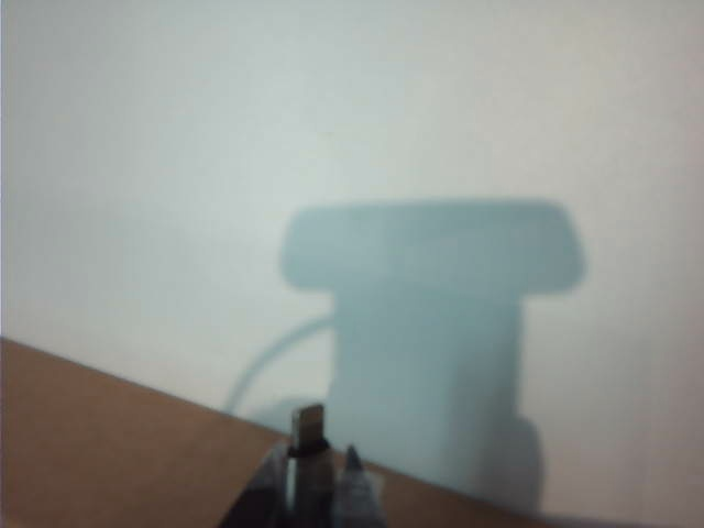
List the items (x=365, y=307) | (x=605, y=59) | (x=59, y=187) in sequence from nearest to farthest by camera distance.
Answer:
(x=605, y=59) < (x=365, y=307) < (x=59, y=187)

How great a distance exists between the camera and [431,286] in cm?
14.4

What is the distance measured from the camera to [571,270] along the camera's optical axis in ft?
0.432

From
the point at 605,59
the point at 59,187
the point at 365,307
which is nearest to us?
the point at 605,59

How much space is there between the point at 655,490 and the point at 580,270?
6.4 centimetres

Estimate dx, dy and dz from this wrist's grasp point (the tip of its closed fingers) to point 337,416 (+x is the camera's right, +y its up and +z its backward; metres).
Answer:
(0.001, -0.011, -0.067)

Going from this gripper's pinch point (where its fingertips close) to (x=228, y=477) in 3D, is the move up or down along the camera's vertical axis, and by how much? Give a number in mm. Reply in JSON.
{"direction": "down", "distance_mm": 23}

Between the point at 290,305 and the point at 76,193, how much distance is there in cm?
9.0

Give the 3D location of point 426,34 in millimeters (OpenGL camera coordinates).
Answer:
(17, 61, -132)

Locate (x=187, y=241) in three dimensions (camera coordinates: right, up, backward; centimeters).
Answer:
(-5.8, 0.8, -16.8)

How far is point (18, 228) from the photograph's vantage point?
19.1 cm

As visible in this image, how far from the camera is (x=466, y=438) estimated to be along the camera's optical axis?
0.149m

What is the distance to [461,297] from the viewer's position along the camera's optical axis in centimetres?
14.2

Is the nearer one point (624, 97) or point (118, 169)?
point (624, 97)

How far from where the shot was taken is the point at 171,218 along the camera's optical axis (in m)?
0.168

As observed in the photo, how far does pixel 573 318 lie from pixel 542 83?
6.1cm

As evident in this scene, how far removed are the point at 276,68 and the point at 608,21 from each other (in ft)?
0.288

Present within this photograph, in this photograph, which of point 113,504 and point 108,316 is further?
point 108,316

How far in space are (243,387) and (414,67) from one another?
4.56 inches

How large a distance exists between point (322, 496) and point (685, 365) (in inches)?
3.82

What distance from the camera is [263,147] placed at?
0.501ft

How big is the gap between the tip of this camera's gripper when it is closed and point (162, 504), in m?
0.060

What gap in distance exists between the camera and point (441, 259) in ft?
0.465

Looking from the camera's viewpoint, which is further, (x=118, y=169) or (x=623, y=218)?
(x=118, y=169)

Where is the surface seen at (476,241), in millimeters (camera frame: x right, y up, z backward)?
(32, 7, -138)

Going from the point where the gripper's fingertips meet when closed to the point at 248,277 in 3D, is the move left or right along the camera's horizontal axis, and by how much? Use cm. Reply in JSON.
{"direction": "left", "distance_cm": 2.8}

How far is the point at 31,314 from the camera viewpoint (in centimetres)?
19.7
